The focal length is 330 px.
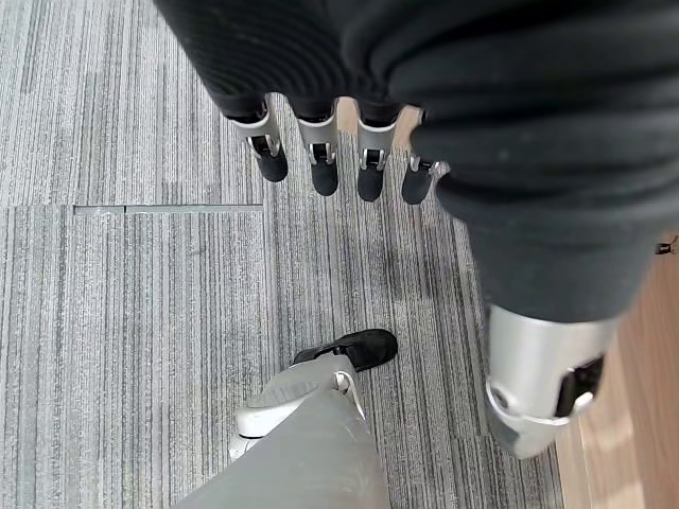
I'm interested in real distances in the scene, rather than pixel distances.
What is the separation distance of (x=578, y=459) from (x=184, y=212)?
723 mm

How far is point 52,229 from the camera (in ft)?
1.65

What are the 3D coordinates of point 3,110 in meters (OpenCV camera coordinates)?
(-0.542, -0.257, 0.517)

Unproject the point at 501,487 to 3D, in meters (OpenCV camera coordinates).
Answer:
(0.246, 0.340, 0.530)

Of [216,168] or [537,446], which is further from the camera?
[216,168]

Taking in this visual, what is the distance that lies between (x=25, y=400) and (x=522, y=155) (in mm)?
670

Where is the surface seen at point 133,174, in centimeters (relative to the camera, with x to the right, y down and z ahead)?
(-33.9, -15.7, 53.0)

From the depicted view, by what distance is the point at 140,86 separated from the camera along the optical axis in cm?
55.5

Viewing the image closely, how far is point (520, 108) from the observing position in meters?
0.04

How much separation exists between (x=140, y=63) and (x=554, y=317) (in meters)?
0.73

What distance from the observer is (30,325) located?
483 mm

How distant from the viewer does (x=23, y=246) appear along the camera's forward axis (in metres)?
0.49

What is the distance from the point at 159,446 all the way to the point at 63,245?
1.093 feet

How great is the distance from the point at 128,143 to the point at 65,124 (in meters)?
0.10

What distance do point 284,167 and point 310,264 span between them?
0.37 meters

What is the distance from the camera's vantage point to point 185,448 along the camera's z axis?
1.591 ft

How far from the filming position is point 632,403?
0.51 m

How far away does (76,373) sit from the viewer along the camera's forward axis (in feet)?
1.58

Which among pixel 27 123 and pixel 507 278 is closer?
pixel 507 278

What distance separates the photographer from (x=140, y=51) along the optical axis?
565 mm

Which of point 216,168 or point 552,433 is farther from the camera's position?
point 216,168

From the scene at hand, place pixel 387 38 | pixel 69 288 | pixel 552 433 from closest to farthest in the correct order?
pixel 387 38 → pixel 552 433 → pixel 69 288

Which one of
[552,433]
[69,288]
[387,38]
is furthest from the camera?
[69,288]
